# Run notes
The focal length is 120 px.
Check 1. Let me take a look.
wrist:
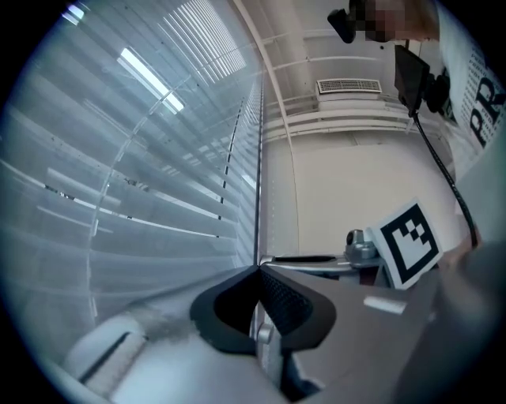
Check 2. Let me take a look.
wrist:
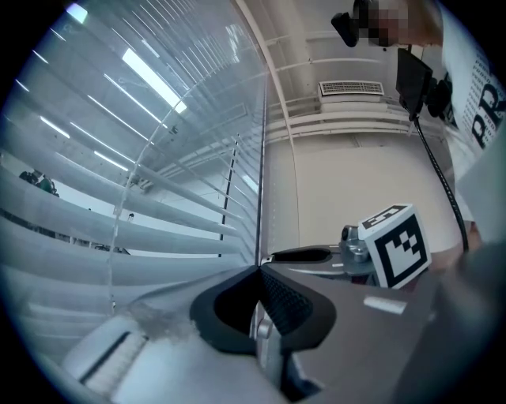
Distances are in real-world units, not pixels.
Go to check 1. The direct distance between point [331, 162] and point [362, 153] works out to 2ft.
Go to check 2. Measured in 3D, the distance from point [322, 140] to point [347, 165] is 2ft.
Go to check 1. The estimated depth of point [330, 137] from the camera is 6ft.
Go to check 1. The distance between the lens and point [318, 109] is 5ft.
